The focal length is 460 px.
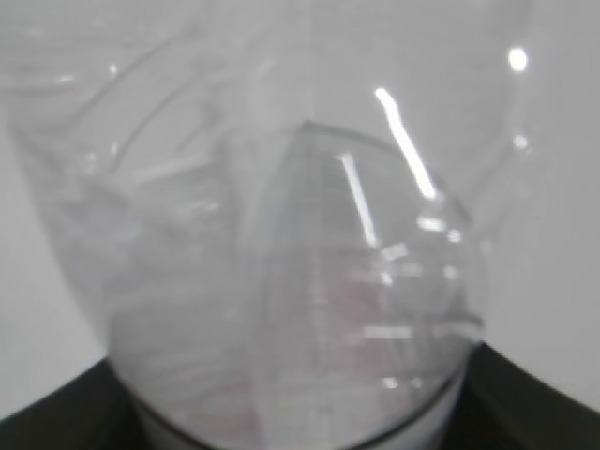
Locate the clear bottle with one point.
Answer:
(282, 235)

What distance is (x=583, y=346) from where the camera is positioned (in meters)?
0.278

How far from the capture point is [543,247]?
0.298 meters

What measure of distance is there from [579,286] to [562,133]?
104mm

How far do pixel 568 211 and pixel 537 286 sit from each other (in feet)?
0.185

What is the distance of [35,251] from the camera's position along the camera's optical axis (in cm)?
30.5

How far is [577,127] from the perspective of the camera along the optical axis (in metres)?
0.317

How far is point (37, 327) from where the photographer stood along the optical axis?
1.008ft

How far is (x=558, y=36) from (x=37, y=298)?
408mm

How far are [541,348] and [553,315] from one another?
2.2 centimetres

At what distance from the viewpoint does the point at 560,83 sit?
1.078ft

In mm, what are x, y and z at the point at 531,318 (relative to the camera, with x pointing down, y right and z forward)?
(67, 140, 283)

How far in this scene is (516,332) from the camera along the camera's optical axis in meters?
0.280

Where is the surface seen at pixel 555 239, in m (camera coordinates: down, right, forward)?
(0.020, 0.163, 0.299)

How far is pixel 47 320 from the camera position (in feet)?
1.042
